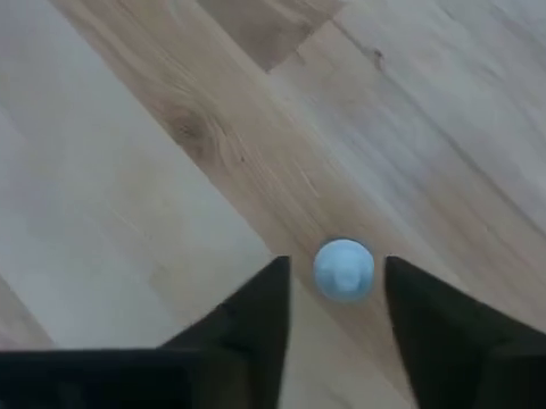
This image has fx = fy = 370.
So how far is the spot at x=313, y=19 from the spot at x=303, y=211? I need it in cm. Tell me briefly. Estimated: 7.4 centimetres.
how far away is the spot at x=313, y=19 from the camera in this shot
I need it in cm. Tell me briefly. Around 14.2 centimetres.
For this image, is the spot at x=274, y=102 less than 30 centimetres away from the camera? Reply YES or NO. YES
From this vantage point, how far off is the spot at x=132, y=51? I need it in cm. Tell me briefly. I'd say 15.2 centimetres.
what is distance between the spot at x=274, y=102 and the spot at x=480, y=93
I need it in cm. Tell me briefly. Best guess: 7.7 centimetres.
Tell me the distance from the viewpoint to the spot at x=303, y=211. I need it in cm. Tell me briefly. About 13.8 centimetres.
What distance is the spot at x=480, y=93 from the camera at? I need it in cm. Tell me briefly. Depth: 13.1 centimetres.
